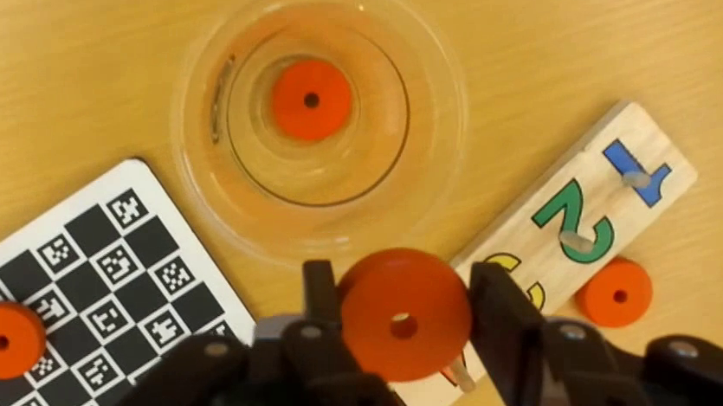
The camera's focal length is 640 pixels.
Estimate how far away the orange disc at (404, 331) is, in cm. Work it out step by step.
Physical size ≈ 3.6 cm
Edges: (404, 383), (406, 249)
Size in pixels = √((406 - 404)² + (383 - 249)²) = 134 px
Distance from the camera = focal length × physical size / size in pixels = 640 × 3.6 / 134 = 17.2 cm
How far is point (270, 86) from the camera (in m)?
0.30
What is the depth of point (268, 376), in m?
0.12
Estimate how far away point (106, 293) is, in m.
0.31
